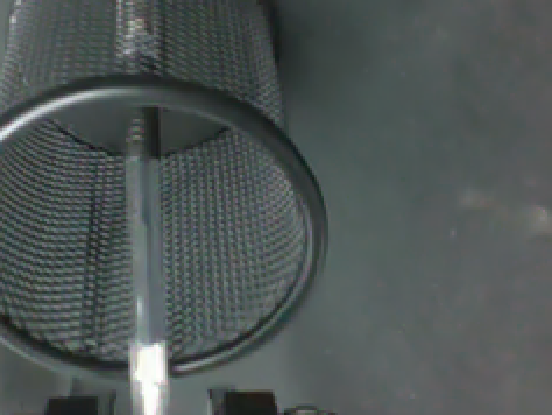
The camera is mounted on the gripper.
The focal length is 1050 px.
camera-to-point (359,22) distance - 321 millimetres
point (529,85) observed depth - 341 millimetres
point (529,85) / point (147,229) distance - 143 millimetres
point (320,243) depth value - 255 millimetres
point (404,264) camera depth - 383 millimetres
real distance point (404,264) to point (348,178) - 44 millimetres
